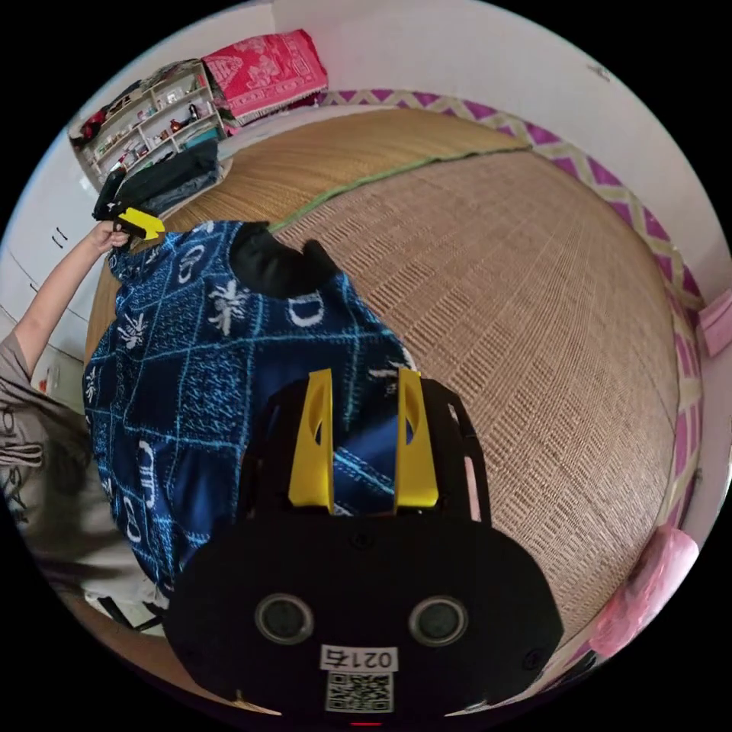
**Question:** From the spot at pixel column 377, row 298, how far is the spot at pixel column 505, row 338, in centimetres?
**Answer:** about 16.5 centimetres

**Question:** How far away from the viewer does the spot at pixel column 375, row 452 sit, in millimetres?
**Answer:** about 191 millimetres

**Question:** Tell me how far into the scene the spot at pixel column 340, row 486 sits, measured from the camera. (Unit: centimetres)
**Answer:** about 18.2 centimetres

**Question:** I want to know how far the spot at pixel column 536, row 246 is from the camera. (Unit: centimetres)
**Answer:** about 28.5 centimetres

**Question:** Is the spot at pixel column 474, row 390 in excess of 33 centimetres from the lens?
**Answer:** no

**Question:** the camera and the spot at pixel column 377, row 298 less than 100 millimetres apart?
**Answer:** no

